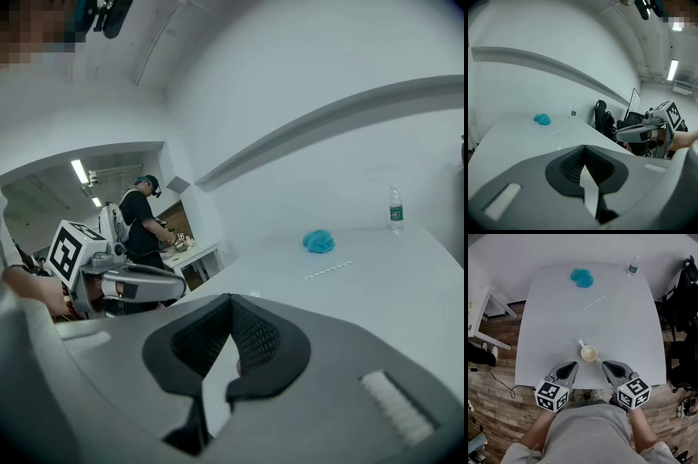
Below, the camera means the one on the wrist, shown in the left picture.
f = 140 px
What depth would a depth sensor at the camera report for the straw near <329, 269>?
The camera is 435 millimetres from the straw near <329, 269>.

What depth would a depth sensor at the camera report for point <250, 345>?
The camera is 76 millimetres from point <250, 345>.

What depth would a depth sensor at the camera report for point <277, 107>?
The camera is 678 millimetres from point <277, 107>.

